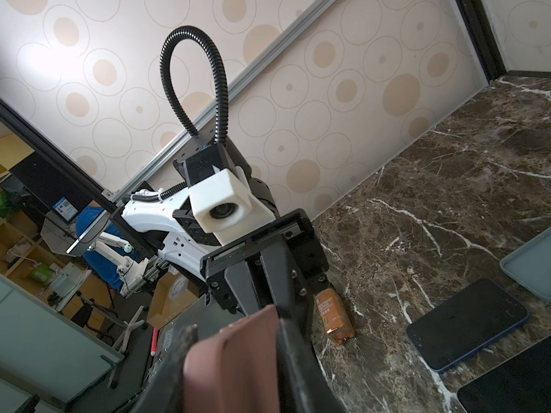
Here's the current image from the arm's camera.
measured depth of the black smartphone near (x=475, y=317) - 391 millimeters
